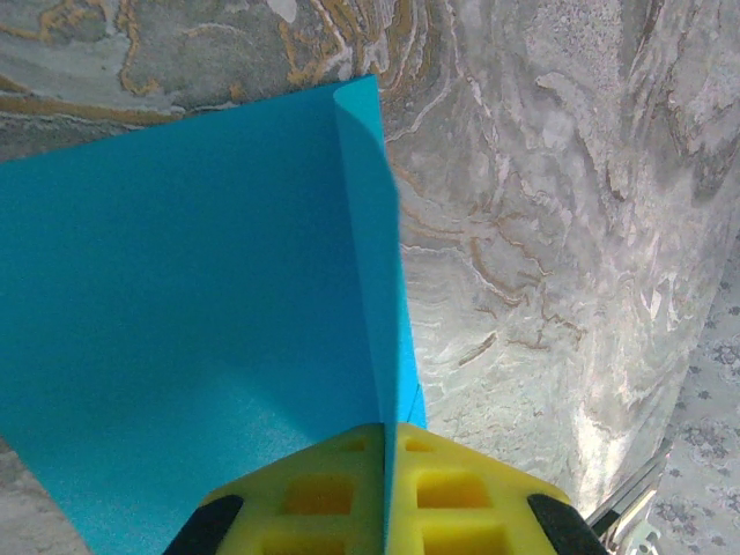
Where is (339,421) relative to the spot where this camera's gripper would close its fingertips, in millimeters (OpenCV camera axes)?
(-12, 7, 40)

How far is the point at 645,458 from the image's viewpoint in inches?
19.90

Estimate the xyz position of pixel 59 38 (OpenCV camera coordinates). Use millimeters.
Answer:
(-49, -37, 70)

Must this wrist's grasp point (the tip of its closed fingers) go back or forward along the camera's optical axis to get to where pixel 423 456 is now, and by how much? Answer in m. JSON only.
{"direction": "back", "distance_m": 0.019}

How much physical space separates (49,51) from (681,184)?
1.158 ft

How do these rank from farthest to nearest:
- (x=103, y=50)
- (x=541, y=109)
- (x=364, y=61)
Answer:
(x=541, y=109) > (x=364, y=61) > (x=103, y=50)

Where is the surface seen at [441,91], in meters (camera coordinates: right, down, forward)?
(0.019, -0.053, 0.129)

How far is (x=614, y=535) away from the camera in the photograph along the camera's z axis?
479 millimetres

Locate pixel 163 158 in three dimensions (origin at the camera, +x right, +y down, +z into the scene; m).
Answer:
(-0.039, -0.022, 0.083)

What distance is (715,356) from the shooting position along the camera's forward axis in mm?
564

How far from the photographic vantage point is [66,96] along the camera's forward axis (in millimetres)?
73

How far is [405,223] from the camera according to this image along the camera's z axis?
13.4 centimetres

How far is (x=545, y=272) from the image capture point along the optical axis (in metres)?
0.205

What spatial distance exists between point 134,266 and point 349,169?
0.053 metres

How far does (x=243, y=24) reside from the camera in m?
0.088

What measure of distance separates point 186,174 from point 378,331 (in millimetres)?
71

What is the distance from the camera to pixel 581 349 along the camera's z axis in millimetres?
266

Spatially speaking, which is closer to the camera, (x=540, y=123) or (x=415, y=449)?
(x=415, y=449)

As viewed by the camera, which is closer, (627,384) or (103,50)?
(103,50)

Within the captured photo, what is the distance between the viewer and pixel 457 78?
132mm

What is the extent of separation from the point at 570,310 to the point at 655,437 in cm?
38.0

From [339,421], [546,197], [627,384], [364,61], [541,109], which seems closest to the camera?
[364,61]

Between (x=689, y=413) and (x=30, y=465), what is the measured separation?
69.9cm

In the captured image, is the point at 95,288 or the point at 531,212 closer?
the point at 95,288

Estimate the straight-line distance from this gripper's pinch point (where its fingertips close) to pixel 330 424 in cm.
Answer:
4.1

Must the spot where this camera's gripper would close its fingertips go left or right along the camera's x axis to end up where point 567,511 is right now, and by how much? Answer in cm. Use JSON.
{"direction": "right", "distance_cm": 2.4}

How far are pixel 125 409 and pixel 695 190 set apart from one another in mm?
387
